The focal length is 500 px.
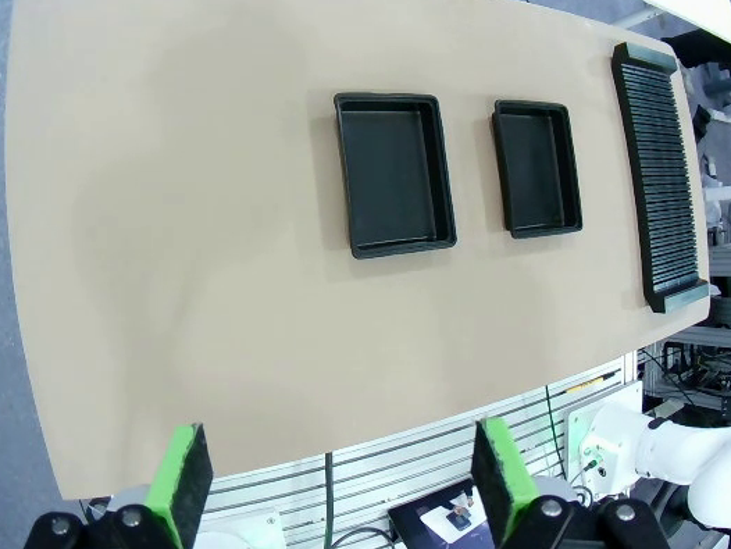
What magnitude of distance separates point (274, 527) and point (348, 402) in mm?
272

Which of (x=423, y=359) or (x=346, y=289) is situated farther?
(x=423, y=359)

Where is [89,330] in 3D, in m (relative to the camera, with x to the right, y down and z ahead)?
(-0.289, 0.058, 0.469)

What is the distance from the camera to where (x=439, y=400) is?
637 millimetres

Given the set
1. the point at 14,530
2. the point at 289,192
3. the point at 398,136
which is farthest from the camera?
the point at 14,530

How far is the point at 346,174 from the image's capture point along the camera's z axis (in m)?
0.553

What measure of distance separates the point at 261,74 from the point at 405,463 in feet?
2.024

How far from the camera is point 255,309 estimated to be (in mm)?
541

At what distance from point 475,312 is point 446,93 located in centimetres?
29.4

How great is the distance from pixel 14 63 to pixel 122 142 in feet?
0.554

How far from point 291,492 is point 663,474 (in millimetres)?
674

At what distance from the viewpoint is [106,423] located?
47.5 cm

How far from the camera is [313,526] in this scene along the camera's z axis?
0.713 metres

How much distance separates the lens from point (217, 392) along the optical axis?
525 millimetres

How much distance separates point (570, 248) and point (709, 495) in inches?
18.41

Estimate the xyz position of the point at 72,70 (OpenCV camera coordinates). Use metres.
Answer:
(-0.318, -0.226, 0.451)

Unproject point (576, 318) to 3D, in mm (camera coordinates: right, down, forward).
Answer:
(330, 69, 735)

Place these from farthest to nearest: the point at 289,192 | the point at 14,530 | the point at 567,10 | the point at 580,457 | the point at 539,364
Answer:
the point at 567,10, the point at 14,530, the point at 580,457, the point at 539,364, the point at 289,192

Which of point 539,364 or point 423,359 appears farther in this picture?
point 539,364

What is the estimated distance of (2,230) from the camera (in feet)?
3.646

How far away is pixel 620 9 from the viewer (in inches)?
83.31

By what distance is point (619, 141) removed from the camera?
77.8 cm

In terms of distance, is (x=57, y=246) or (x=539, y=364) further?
(x=539, y=364)
